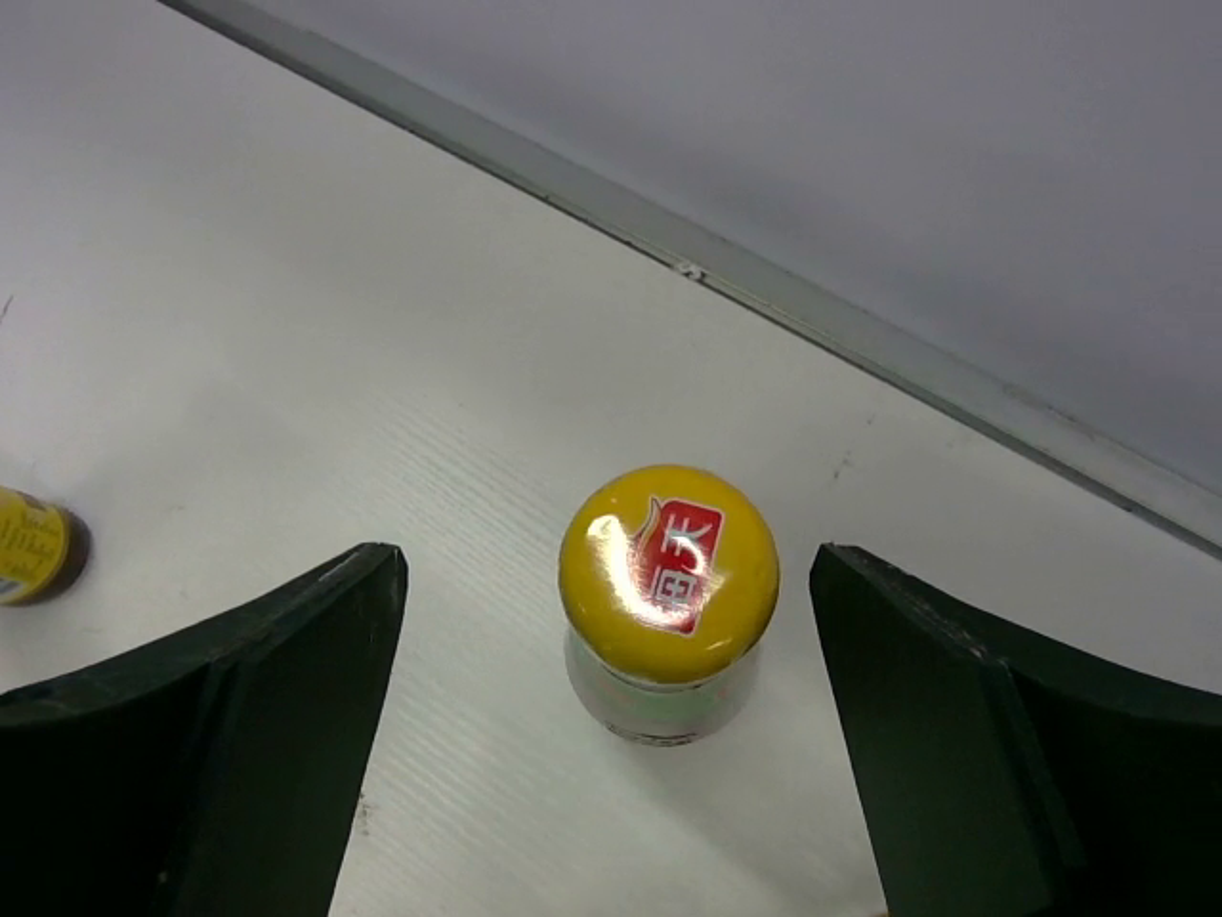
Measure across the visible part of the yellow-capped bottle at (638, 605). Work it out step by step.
Actual size ≈ 3.1 cm
Edges: (564, 605), (774, 605)
Size in the image = 774 − 564 = 210 px
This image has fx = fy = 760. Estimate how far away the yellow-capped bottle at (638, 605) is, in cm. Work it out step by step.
Depth = focal length × actual size ÷ size in the image = 760 × 3.1 ÷ 210 = 11.2 cm
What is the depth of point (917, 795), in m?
0.099
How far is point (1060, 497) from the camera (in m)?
0.300
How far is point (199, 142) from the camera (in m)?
0.394
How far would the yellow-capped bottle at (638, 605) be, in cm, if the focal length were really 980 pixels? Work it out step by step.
Depth = focal length × actual size ÷ size in the image = 980 × 3.1 ÷ 210 = 14.5 cm
